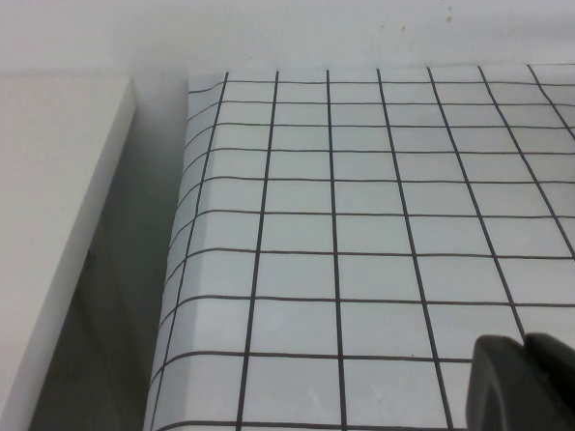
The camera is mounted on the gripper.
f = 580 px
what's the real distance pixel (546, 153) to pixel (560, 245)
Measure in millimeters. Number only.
110
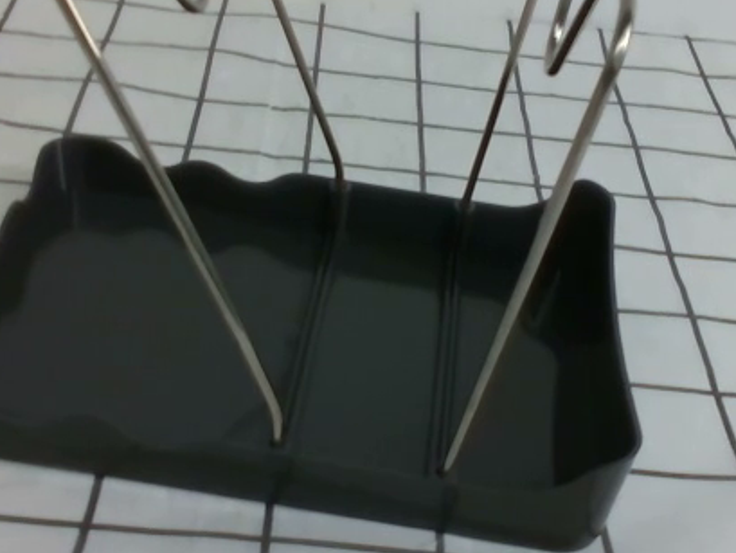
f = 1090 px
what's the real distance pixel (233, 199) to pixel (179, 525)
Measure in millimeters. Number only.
148
